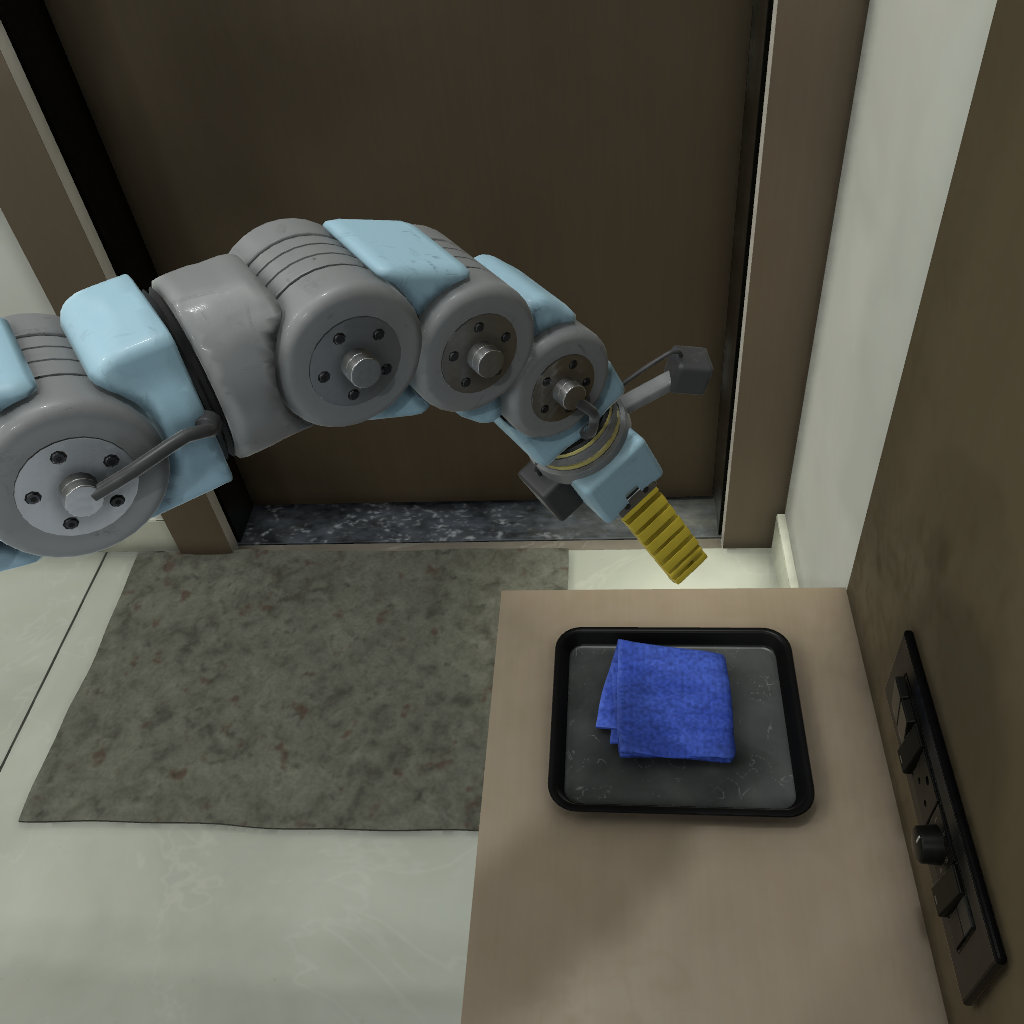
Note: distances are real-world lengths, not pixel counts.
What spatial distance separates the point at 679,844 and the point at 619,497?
38.0 centimetres

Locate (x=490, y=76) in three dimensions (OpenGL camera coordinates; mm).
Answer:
(-25, 511, -1093)

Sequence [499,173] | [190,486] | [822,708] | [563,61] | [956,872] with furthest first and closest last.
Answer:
[499,173] > [563,61] > [822,708] > [956,872] > [190,486]

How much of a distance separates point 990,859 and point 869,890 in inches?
7.12

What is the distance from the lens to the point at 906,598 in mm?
792

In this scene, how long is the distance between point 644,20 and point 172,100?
57.4cm

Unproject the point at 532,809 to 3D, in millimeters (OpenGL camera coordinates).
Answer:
(19, -274, -858)

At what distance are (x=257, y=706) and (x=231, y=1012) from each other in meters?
0.412

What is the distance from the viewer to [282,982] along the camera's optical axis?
109.2cm

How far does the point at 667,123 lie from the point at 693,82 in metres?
0.054

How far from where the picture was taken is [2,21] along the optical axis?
1.005m

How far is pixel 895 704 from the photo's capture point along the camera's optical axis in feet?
2.564

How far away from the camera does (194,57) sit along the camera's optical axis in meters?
1.100

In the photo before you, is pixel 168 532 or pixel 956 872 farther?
pixel 168 532

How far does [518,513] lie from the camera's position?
1586 millimetres

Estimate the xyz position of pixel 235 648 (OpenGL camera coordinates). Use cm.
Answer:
(-42.7, -21.1, -143.8)

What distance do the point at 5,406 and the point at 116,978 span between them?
3.292 feet

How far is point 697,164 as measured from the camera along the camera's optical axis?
1153 mm

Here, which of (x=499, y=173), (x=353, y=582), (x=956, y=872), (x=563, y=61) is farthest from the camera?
(x=353, y=582)

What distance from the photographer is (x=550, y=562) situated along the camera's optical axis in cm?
150.0

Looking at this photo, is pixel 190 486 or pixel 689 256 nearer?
pixel 190 486

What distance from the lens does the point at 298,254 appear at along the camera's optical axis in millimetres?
425
